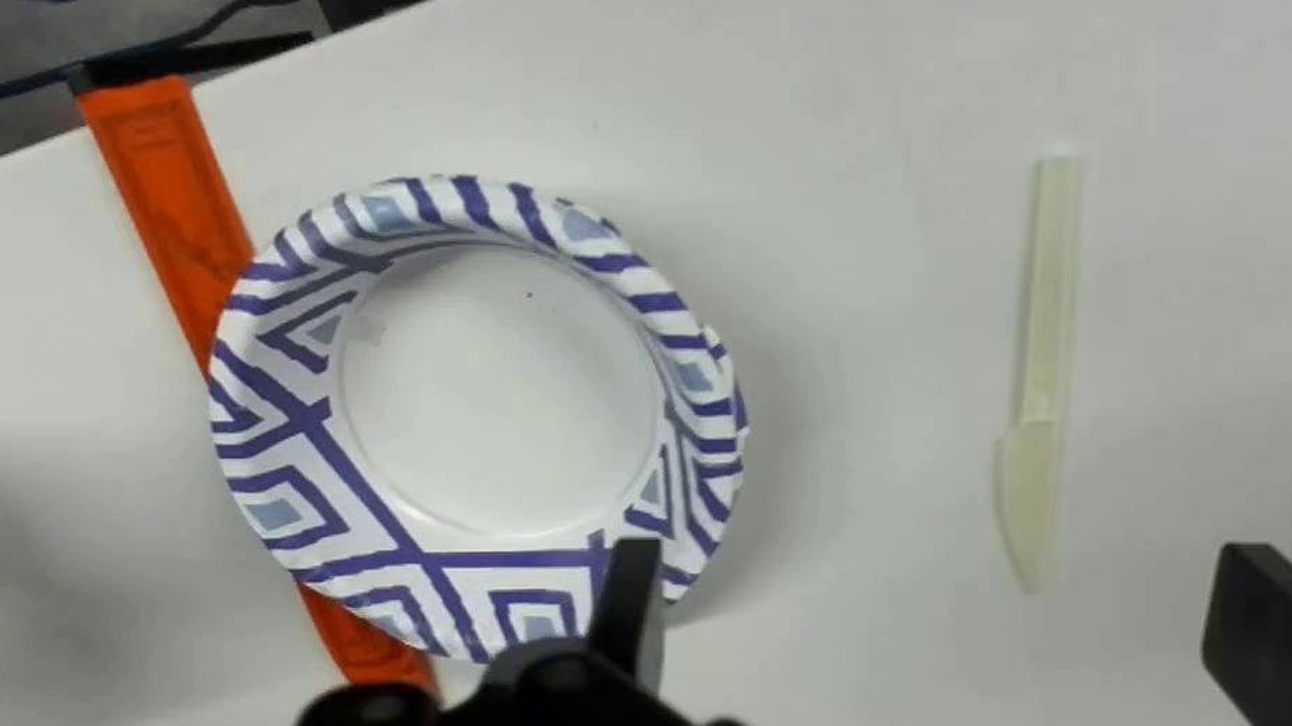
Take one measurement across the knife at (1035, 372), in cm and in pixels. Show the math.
Real span ≈ 14.4 cm
Edges: (1020, 584), (1051, 156)
Span in pixels = √((1051 - 1020)² + (584 - 156)²) = 429 px
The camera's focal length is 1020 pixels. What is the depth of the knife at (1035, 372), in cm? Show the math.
Depth = focal length · real span / span in pixels = 1020 · 14.4 / 429 = 34.2 cm
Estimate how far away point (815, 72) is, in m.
0.281
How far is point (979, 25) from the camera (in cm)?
27.6
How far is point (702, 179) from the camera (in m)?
0.294
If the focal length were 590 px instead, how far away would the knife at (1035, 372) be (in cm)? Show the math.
Depth = focal length · real span / span in pixels = 590 · 14.4 / 429 = 19.8 cm
